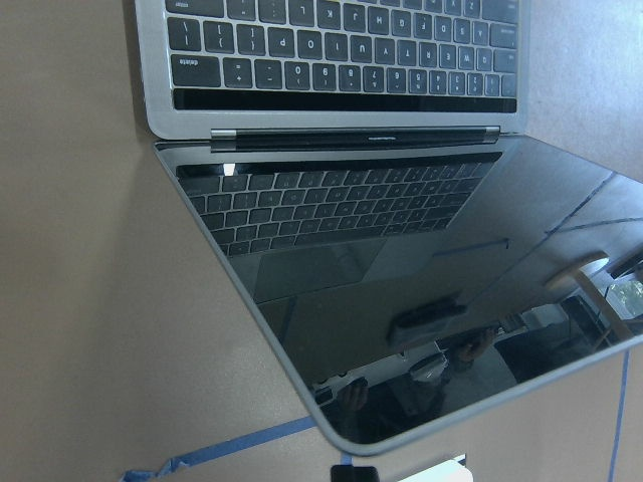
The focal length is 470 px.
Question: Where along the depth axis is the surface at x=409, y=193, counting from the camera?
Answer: 242 mm

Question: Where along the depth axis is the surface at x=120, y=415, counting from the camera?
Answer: 272 mm

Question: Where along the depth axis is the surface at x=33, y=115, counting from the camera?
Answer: 230 mm

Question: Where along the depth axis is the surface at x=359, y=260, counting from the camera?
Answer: 176 mm

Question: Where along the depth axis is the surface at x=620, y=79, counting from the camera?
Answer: 467 mm

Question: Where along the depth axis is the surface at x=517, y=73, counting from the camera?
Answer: 380 mm

